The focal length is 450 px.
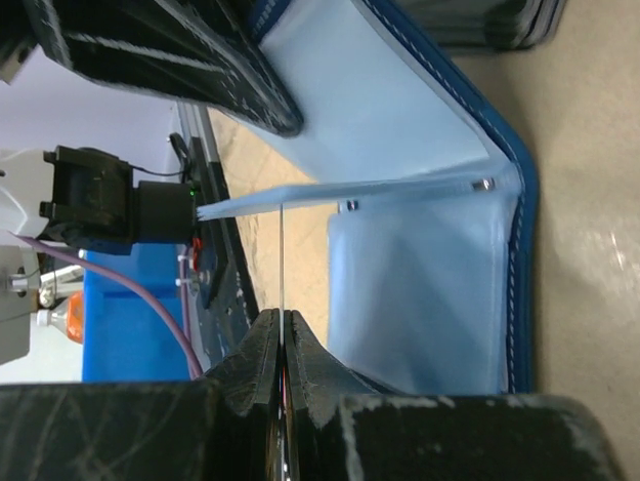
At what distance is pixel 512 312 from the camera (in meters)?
0.116

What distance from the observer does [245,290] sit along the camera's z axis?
1.123 feet

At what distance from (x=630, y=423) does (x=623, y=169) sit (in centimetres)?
5.4

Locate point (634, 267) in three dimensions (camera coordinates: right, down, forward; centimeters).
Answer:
(6.6, 0.6, 9.7)

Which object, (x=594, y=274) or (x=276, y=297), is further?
(x=276, y=297)

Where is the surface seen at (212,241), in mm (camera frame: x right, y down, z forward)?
(-96, 1, 388)

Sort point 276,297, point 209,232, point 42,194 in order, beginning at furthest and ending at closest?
1. point 209,232
2. point 42,194
3. point 276,297

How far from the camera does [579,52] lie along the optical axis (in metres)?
0.109

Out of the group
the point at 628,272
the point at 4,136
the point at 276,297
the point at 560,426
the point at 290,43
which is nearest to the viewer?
the point at 560,426

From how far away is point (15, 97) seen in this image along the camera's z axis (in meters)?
0.575

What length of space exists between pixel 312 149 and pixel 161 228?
0.282 m

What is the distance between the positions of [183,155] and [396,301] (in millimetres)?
380

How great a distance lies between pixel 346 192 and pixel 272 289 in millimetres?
164

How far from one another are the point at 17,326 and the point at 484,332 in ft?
4.654

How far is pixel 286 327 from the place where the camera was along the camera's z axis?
0.120m

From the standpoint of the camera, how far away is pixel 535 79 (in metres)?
0.119

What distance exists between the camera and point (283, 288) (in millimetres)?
270

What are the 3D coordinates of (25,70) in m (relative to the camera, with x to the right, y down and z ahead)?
(-0.388, -0.224, 0.555)

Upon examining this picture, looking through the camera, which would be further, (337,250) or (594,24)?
(337,250)

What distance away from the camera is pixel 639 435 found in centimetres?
9.5

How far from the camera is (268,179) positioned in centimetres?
30.1

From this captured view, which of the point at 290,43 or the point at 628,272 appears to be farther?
the point at 290,43

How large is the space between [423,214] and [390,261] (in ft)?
0.077
